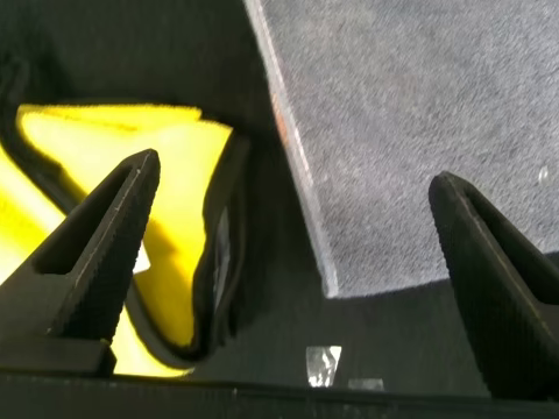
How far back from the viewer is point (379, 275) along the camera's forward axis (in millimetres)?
207

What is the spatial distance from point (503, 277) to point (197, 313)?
0.133m

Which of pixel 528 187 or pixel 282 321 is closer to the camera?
pixel 528 187

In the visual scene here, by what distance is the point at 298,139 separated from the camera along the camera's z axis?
0.191m

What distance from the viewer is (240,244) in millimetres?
183

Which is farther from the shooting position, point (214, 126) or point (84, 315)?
point (214, 126)

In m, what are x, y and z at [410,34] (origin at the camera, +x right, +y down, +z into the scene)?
(0.062, -0.083, 0.180)

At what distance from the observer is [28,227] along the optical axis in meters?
0.165

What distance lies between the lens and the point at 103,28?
0.619ft

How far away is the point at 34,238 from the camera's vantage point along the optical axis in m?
0.166

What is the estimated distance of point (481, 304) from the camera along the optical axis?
0.311ft

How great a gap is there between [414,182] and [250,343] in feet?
0.430

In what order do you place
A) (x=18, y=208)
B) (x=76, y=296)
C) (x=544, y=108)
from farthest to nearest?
1. (x=544, y=108)
2. (x=18, y=208)
3. (x=76, y=296)

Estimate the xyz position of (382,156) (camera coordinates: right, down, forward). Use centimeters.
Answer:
(5.1, -2.7, 19.1)

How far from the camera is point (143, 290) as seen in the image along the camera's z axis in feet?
0.555

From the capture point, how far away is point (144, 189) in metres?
0.108

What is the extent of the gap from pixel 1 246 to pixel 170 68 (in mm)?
115

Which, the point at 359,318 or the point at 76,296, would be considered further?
the point at 359,318

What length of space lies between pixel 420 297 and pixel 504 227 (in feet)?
0.417

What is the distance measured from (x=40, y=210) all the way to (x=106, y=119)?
5.3 centimetres

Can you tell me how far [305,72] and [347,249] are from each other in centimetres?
9.4

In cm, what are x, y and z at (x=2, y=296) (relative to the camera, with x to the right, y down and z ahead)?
(-5.2, 1.6, 6.7)

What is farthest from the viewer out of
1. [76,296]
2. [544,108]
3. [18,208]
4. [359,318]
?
[359,318]
